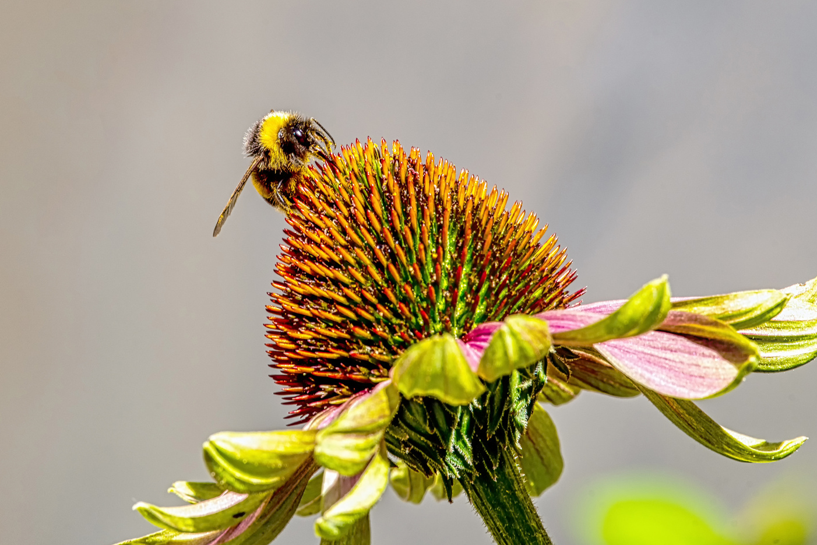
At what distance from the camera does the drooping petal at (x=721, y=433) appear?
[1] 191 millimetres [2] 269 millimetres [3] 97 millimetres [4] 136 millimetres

[3]

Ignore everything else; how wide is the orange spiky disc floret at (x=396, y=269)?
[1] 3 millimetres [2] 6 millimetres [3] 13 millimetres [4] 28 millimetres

[4]

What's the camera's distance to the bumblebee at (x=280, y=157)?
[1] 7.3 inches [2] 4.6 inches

[2]

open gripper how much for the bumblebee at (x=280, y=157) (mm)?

8 millimetres

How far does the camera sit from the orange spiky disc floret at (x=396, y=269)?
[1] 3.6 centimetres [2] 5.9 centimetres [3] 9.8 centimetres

[3]

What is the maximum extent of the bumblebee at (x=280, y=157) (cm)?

1.8 centimetres

